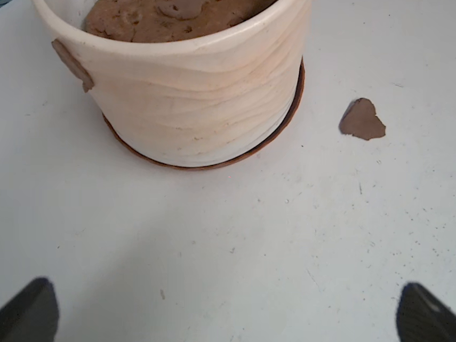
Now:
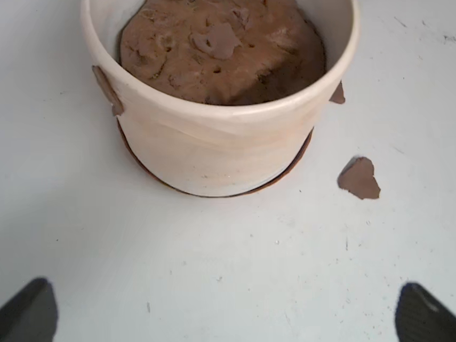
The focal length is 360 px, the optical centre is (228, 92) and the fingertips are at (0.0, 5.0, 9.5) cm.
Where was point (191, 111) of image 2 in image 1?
[154, 52]
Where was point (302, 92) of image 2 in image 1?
[269, 10]
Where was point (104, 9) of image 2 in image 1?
out of view
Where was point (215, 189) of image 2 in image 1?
[211, 154]
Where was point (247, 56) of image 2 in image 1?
[216, 9]
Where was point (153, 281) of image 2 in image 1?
[164, 267]
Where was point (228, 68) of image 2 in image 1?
[198, 25]
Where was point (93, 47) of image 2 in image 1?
[44, 16]
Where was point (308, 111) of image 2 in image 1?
[280, 32]
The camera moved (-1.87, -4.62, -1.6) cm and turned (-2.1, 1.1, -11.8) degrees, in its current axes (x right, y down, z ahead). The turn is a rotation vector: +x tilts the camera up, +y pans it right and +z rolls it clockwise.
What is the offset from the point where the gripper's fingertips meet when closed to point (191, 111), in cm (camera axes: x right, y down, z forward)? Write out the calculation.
In image 1: (154, 52)
Lens distortion: small
Corrected for the turn = (154, 52) rotated by (2.1, -1.1, 11.8) degrees = (158, 23)
Shift in y = 23 - 111 = -88 px
Pixels from centre = 23 - 92 = -69 px
Depth = (focal length * move down - pixels from centre * move ahead) / shift = (360 * (-4.62) - (-69) * (-1.6)) / (-88) = (-1663.2 - 110.4) / (-88) = -1773.6 / (-88) = 20.2 cm
Right of the camera = (x - centre x) * depth / focal length = (191 - 228) * 20.2 / 360 = -2.1 cm
Down from the camera = (y - centre y) * depth / focal length = (111 - 92) * 20.2 / 360 = 1.1 cm
Offset = (right, down, depth) - fingertips = (-2.1, 1.1, 20.2) - (0.0, 5.0, 9.5) = (-2.1, -3.9, 10.7) cm
Would closing now pinch that exact spot? no
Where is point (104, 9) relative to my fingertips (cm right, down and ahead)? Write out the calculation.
In image 1: out of view, so can't triangulate
Depth by eye: about 29.0 cm
Right of the camera: about -10.0 cm
Down from the camera: about -6.2 cm
Offset = (right, down, depth) - fingertips = (-10.0, -6.2, 29.0) - (0.0, 5.0, 9.5) = (-10.0, -11.2, 19.5) cm
Would closing now pinch that exact spot? no
